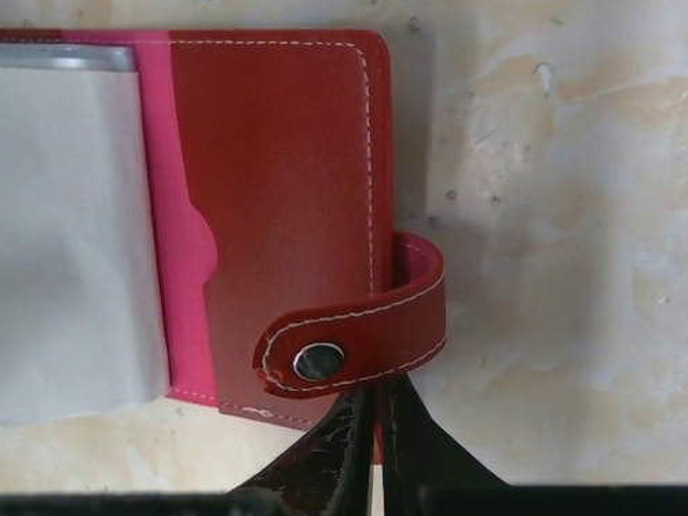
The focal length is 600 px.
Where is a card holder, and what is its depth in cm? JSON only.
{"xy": [295, 274], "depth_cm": 14.6}
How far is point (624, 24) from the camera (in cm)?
11.4
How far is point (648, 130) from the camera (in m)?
0.118
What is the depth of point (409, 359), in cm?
12.0
